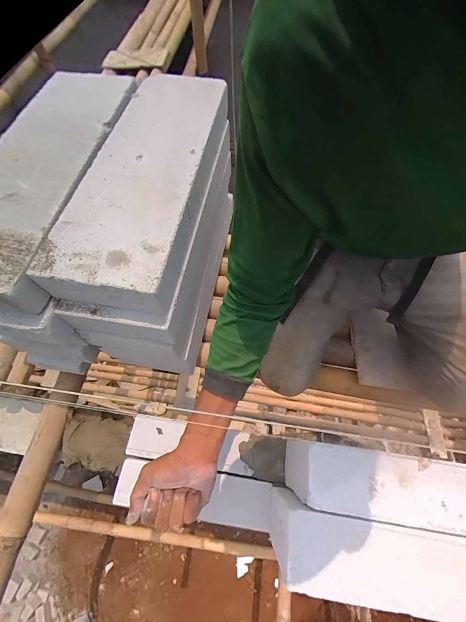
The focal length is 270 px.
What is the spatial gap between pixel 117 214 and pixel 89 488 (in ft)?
7.187

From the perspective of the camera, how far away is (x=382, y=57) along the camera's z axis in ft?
0.517

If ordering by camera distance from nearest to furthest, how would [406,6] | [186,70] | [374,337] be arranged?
[406,6]
[374,337]
[186,70]

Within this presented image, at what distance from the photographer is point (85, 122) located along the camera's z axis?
60.2cm

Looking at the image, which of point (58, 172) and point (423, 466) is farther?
point (58, 172)

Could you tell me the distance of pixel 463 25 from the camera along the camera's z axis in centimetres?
14.4

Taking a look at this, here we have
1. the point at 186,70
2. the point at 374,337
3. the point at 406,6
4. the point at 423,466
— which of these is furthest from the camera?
the point at 186,70

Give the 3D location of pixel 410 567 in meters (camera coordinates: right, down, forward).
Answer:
(0.196, 0.284, 0.295)

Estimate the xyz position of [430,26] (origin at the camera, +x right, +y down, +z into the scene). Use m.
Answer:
(0.108, -0.156, 0.146)

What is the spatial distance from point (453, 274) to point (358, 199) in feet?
1.370

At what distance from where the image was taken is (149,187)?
460mm

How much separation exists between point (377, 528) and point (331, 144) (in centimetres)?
40.7

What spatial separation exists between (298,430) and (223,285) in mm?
464

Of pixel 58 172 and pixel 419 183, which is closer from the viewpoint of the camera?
pixel 419 183

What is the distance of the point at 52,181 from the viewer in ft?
1.564

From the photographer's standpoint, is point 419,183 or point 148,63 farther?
point 148,63

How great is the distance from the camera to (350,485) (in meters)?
0.331

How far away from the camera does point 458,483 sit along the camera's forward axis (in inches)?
12.83

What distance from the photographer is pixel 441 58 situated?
0.155 m

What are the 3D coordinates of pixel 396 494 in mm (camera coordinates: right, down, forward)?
(199, 223, 324)

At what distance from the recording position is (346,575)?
0.292 metres

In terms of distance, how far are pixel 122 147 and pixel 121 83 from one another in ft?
0.748

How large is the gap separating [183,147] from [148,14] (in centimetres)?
143.0
